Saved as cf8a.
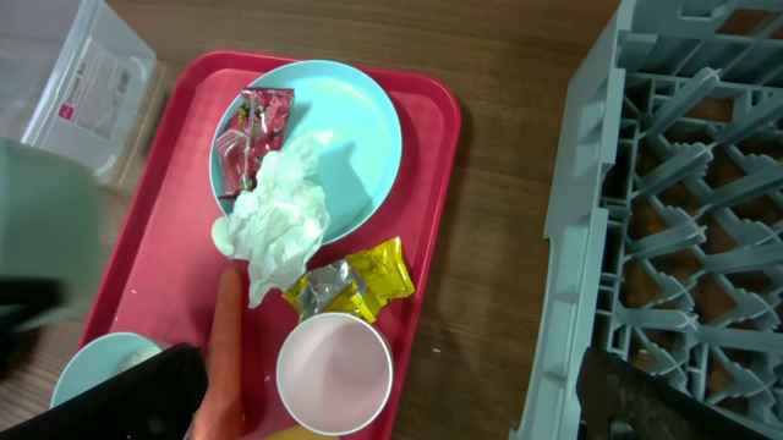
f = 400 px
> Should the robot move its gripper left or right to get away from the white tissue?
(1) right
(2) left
1
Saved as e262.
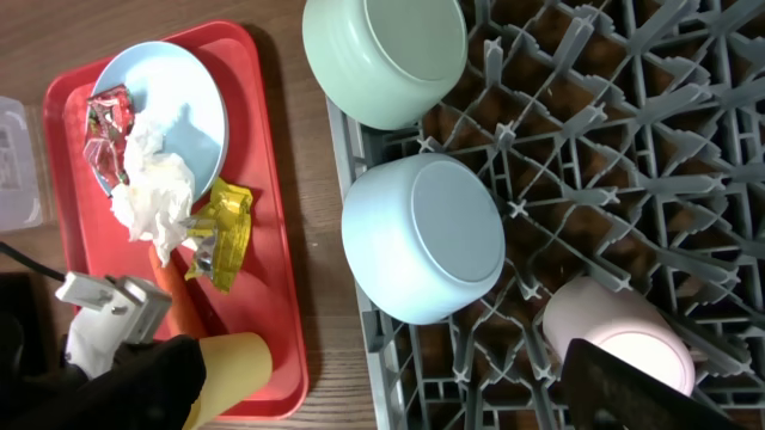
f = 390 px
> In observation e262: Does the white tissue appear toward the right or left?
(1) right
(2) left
2
